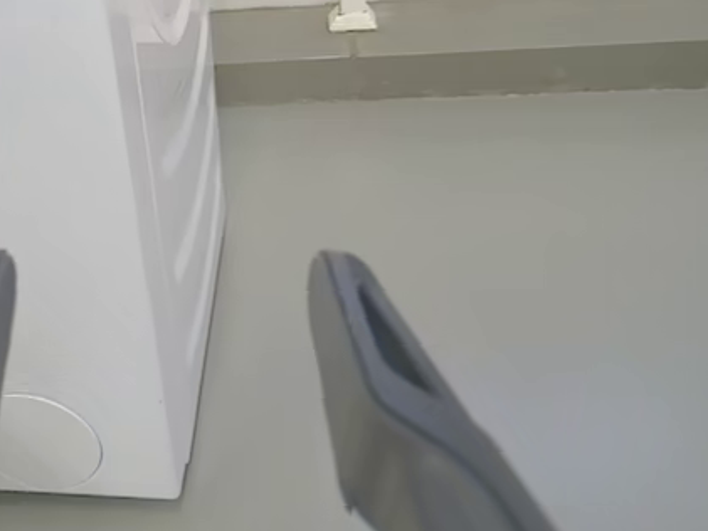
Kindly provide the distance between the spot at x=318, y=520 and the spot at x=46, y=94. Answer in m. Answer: 0.356 m.
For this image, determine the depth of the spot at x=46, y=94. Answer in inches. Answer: 15.8 in.
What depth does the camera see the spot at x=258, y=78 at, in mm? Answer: 959 mm.
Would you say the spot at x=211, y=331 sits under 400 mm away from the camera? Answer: No.
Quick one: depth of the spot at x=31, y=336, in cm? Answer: 49.6 cm.
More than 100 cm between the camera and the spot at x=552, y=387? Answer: No.
